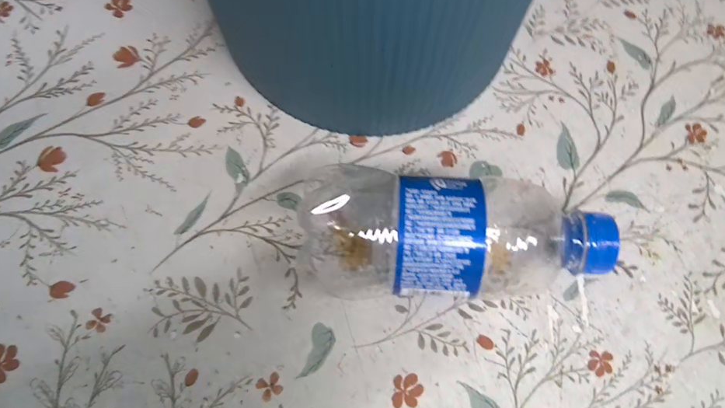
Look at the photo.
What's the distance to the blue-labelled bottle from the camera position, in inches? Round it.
9in
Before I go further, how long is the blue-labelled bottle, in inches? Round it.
6in
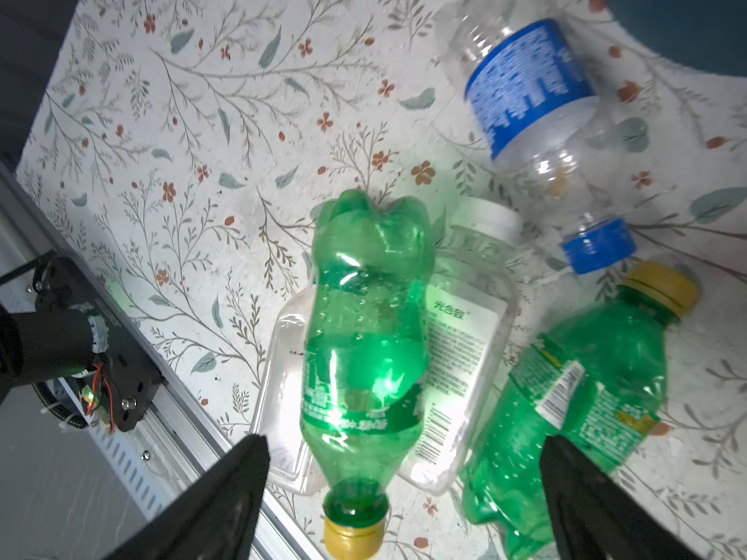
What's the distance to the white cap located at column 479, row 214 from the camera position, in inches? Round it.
7in
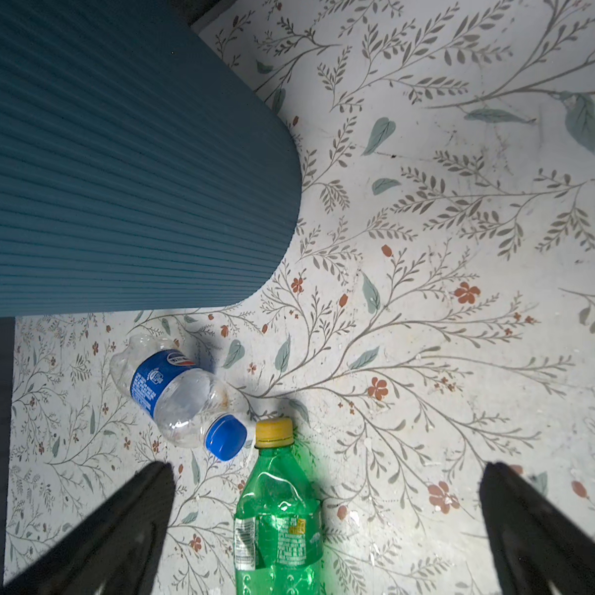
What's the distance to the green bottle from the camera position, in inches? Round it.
10in
